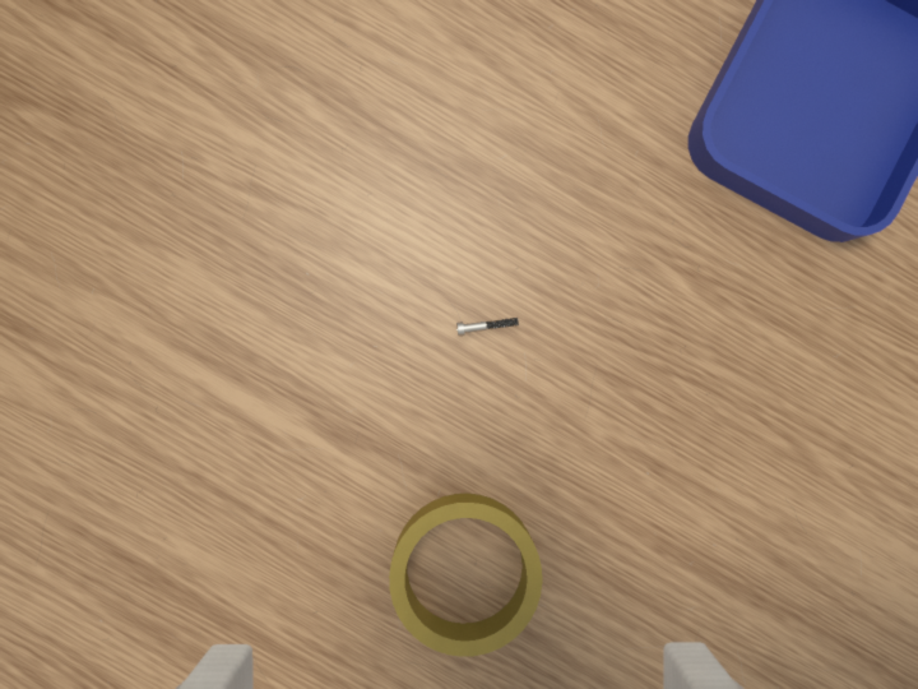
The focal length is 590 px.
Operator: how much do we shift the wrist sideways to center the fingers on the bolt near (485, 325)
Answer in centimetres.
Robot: Right by 1.8 centimetres.
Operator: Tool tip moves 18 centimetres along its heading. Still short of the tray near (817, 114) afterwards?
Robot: Yep.
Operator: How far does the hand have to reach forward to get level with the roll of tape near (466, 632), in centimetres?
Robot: 26.6 centimetres.
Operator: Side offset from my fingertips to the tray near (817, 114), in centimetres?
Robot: Right by 24.2 centimetres.
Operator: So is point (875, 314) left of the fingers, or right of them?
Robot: Right.
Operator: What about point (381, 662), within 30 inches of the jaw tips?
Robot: Yep.
